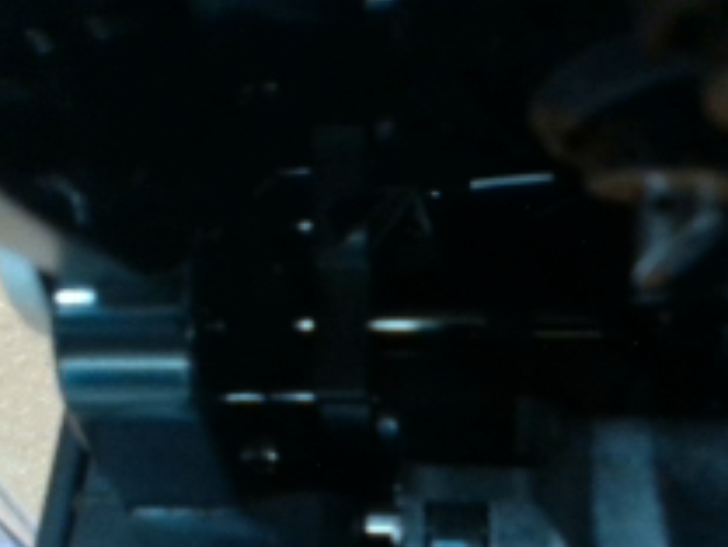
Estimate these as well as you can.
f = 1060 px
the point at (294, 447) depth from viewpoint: 0.104 m
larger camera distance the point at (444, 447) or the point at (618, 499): The point at (444, 447)
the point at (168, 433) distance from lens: 0.086 m
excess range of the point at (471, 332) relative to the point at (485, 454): 0.021 m
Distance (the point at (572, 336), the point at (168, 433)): 0.042 m
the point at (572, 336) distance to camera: 0.105 m
